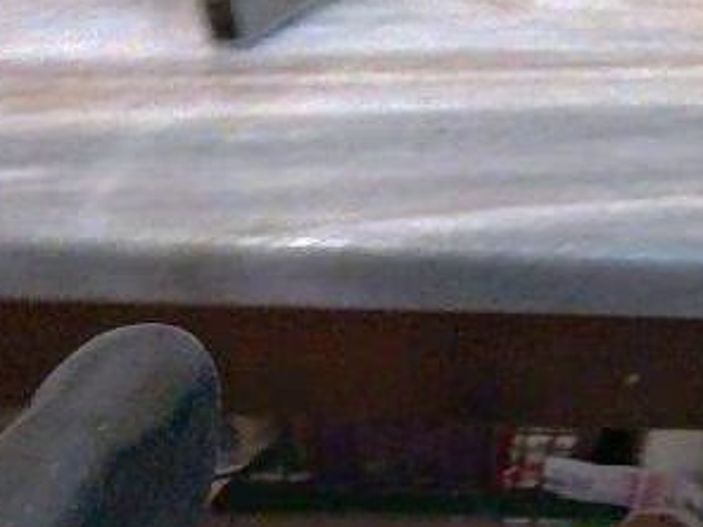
What's the as-the-crow-flies distance from the surface at [257, 240] to the surface at [48, 200]? Roughly is fine. -> 5 cm.
The surface at [79, 1] — depth? Roughly is fine. -> 29 cm.
In the actual world, the surface at [260, 250] is how far from the surface at [466, 231]? Roughly is fine. -> 4 cm.
How far back from the lens is the surface at [257, 240]? Roughly is fine. -> 21 cm.
I want to know how far the surface at [260, 250] is from the camera. Roughly is fine. -> 21 cm.
i need the depth for the surface at [466, 231]
Roughly is fine. -> 21 cm.
